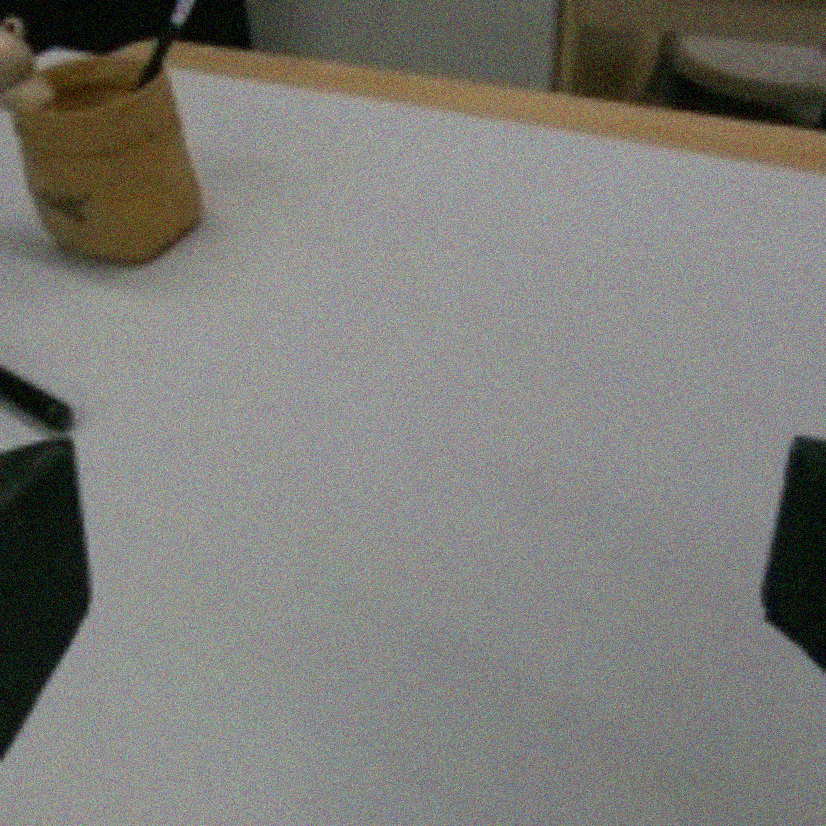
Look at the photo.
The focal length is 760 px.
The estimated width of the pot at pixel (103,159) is 3 inches.
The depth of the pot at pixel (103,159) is 13 inches.
